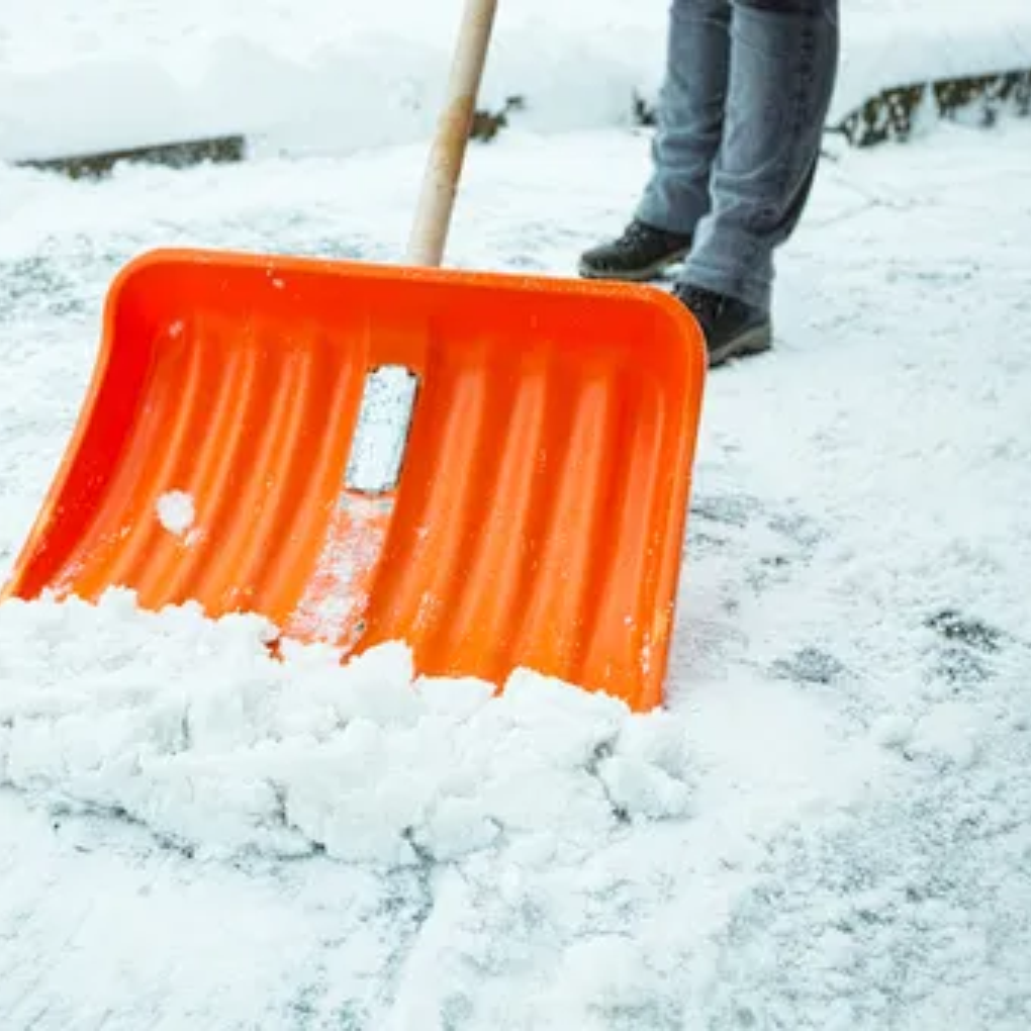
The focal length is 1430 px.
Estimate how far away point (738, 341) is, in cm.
183.8
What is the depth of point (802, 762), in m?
1.135
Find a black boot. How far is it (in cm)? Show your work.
Location: (635, 253)
Endpoints: (577, 268), (689, 241)
Span in pixels = √((689 - 577)² + (268 - 241)²) = 115 px
Physical span ≈ 17.2 cm
Depth = focal length × physical span / span in pixels = 1430 × 17.2 / 115 = 213.9 cm
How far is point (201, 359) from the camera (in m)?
1.421
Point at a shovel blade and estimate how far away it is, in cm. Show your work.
Location: (456, 498)
Endpoints: (80, 432), (686, 492)
Span in pixels = √((686 - 80)² + (492 - 432)²) = 609 px
Physical span ≈ 55.8 cm
Depth = focal length × physical span / span in pixels = 1430 × 55.8 / 609 = 131.0 cm
